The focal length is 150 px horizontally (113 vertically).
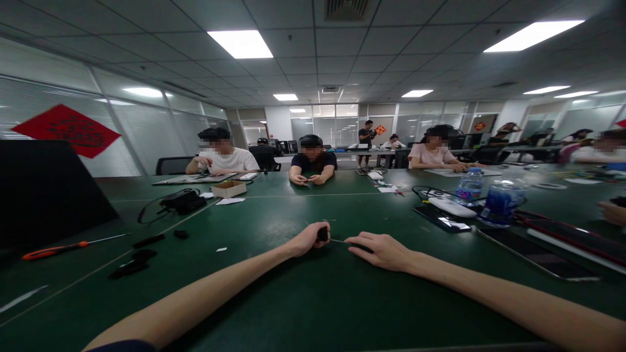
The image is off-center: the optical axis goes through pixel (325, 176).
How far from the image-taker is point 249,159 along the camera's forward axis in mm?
1504

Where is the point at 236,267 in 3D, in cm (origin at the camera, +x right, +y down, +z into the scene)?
(-15.7, 21.5, 26.9)

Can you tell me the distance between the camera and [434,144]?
4.331 ft

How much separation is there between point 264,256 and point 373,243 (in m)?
0.221

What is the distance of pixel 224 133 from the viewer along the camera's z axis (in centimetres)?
122.5

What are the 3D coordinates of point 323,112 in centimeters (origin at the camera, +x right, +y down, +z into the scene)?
(-6.2, -352.2, 622.1)

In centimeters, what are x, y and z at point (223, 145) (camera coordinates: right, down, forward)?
(-82.4, -33.6, 124.0)

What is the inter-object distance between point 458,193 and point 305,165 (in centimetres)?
101.1

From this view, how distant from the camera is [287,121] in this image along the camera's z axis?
532.2 cm

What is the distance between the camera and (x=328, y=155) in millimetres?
1395

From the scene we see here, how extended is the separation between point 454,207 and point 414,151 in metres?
1.175

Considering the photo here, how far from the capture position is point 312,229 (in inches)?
13.59

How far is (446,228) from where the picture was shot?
1.492 ft

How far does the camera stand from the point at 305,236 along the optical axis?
332mm

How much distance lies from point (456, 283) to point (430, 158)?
5.144 ft

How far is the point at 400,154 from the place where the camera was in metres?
3.027
